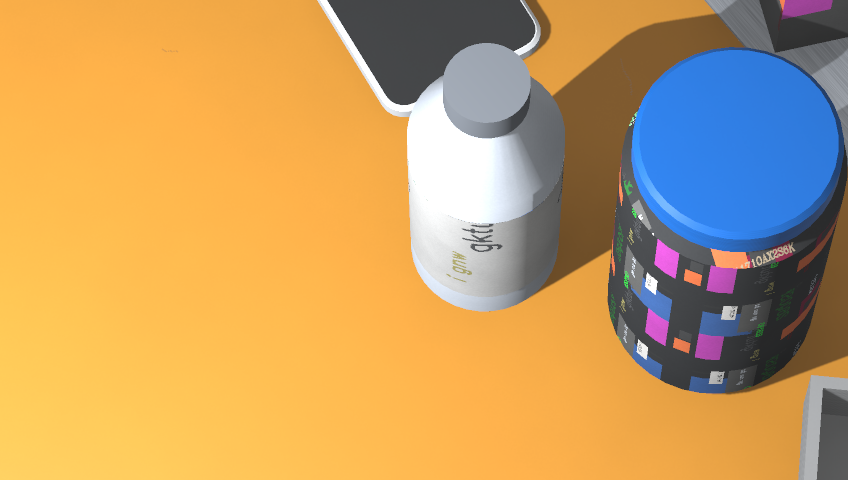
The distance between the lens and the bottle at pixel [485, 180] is 1.19m.
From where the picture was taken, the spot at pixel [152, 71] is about 1.33m away.
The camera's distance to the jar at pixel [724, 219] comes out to 1.14m.
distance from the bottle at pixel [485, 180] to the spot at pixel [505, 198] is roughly 0.01m
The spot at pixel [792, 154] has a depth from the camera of 1.15m.
